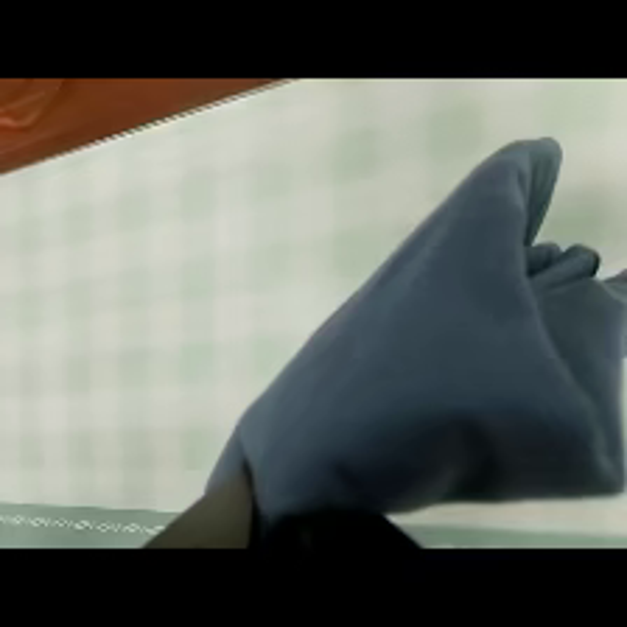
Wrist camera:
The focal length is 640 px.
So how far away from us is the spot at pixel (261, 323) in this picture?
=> I'd estimate 22.4 inches.
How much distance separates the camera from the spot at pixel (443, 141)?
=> Maybe 19.1 inches.
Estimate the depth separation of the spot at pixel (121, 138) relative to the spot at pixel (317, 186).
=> 4.6 inches behind.
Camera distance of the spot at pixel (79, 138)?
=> Looks like 26.9 inches.
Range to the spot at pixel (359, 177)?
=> I'd estimate 20.5 inches.
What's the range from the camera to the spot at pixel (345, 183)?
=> Close to 20.8 inches.
